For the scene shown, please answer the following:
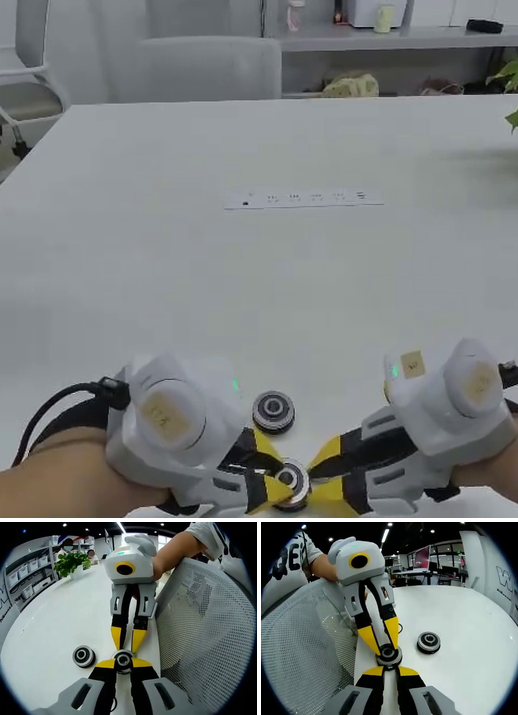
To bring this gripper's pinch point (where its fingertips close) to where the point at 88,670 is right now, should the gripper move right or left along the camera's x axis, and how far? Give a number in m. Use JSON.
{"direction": "left", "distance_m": 0.074}

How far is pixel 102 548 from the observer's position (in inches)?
122.15

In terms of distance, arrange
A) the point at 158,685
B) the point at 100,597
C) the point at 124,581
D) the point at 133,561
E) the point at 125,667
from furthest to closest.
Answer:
the point at 100,597, the point at 124,581, the point at 125,667, the point at 133,561, the point at 158,685

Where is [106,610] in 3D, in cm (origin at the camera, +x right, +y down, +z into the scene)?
(-6.4, -3.1, 25.2)

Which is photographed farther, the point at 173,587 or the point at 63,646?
the point at 173,587

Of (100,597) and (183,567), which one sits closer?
(183,567)

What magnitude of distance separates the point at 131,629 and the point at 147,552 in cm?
16.1

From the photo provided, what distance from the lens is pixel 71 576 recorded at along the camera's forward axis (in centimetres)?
60.1

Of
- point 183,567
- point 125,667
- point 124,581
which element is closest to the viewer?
point 125,667

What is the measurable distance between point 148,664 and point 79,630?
0.596 ft

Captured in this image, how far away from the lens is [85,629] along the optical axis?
0.197m

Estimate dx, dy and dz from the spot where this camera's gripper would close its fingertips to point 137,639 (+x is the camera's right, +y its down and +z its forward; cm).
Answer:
(1.4, -2.6, 2.3)

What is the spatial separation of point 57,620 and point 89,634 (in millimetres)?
161

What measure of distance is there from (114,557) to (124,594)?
7.2cm

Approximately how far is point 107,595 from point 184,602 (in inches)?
10.47

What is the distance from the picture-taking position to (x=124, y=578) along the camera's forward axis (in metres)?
0.132

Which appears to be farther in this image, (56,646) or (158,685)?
(56,646)

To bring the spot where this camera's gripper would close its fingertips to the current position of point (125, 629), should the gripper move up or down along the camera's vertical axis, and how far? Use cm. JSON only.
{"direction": "up", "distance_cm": 4.0}

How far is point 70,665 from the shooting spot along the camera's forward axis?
4.97 inches

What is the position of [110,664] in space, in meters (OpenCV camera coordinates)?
(-0.020, 0.053, 0.091)

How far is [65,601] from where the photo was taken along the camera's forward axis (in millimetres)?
317

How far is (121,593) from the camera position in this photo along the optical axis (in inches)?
6.08

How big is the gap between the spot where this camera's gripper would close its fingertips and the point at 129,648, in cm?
4.5

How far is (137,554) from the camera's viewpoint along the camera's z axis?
0.278ft

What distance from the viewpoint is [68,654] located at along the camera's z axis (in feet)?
0.467

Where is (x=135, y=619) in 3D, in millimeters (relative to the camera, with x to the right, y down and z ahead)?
(13, -1, 142)

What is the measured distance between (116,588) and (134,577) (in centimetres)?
4.7
